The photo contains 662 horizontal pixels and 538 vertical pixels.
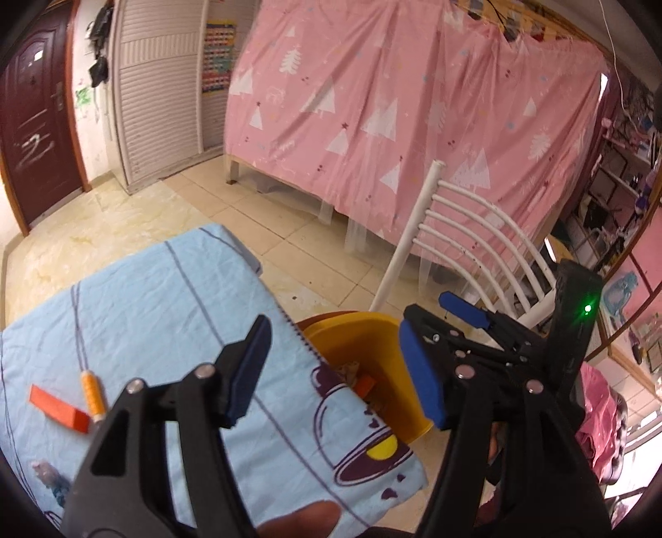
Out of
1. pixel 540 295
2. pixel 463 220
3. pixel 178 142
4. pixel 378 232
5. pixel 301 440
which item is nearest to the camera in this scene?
pixel 301 440

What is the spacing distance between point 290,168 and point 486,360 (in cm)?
146.3

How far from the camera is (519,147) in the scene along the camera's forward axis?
84.2 cm

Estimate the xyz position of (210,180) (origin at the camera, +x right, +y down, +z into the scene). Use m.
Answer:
(-0.997, -0.657, 1.807)

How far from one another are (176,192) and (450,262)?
1.910m

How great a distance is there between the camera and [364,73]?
1008mm

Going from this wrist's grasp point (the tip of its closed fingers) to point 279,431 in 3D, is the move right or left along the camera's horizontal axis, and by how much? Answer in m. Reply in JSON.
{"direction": "left", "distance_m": 0.046}

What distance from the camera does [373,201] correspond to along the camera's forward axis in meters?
1.242

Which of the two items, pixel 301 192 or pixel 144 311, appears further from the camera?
pixel 301 192

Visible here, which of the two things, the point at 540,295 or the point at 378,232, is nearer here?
the point at 540,295

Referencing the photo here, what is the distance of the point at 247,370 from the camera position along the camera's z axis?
0.084m

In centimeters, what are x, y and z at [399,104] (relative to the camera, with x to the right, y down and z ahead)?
(30.3, -74.3, 101.2)

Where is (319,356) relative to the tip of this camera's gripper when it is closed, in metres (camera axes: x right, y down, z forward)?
(-0.015, 0.060, 0.110)

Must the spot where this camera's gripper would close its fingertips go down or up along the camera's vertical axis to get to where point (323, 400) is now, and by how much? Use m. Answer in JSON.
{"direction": "down", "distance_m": 0.090}

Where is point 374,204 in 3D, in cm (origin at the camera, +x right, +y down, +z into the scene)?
(19.7, -28.9, 124.5)

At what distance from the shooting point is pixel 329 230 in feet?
5.235

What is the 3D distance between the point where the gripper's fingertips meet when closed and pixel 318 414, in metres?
0.119

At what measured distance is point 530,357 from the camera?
0.140m

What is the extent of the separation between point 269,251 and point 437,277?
94.8 centimetres

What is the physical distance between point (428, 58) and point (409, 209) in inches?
29.88

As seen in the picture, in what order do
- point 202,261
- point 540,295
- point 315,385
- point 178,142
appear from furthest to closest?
point 178,142
point 540,295
point 202,261
point 315,385

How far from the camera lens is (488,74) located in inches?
29.54

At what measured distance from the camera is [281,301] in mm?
1179

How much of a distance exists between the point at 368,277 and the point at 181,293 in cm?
118.7

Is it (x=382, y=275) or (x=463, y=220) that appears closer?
(x=463, y=220)

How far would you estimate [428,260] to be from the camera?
123.4cm

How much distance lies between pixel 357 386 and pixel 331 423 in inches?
12.99
